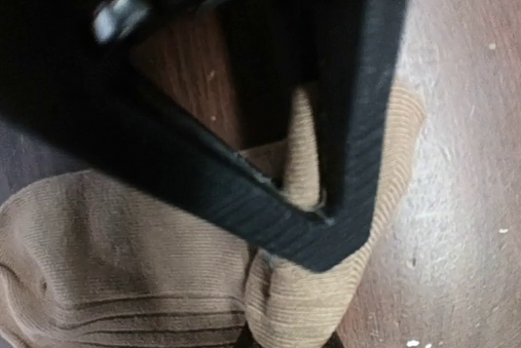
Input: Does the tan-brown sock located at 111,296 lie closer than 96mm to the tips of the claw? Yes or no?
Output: Yes
